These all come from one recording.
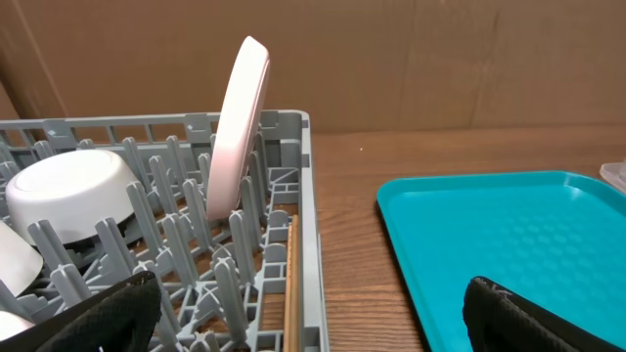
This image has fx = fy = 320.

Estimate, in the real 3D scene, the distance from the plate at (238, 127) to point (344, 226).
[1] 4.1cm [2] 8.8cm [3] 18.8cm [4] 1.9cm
3

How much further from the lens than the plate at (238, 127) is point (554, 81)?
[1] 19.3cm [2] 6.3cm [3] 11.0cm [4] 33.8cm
4

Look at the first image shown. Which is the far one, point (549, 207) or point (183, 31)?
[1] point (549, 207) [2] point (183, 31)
2

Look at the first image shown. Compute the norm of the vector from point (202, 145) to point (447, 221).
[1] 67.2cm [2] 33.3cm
2

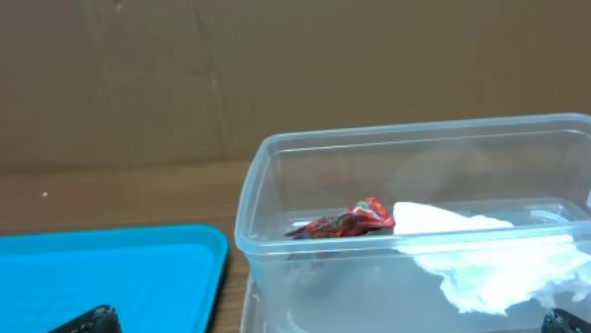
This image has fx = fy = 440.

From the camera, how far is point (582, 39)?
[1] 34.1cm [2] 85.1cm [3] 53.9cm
3

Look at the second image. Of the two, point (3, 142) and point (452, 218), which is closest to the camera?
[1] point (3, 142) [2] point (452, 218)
2

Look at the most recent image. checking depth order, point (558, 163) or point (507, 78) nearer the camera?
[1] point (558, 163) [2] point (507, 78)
1

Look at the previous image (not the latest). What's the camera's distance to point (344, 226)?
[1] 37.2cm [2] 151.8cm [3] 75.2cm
1

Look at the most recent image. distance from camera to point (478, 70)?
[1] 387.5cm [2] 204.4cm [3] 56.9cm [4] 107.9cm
3

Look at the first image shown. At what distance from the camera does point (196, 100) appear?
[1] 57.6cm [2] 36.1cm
1

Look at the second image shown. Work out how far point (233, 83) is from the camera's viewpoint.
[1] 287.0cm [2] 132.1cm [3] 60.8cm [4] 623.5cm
3

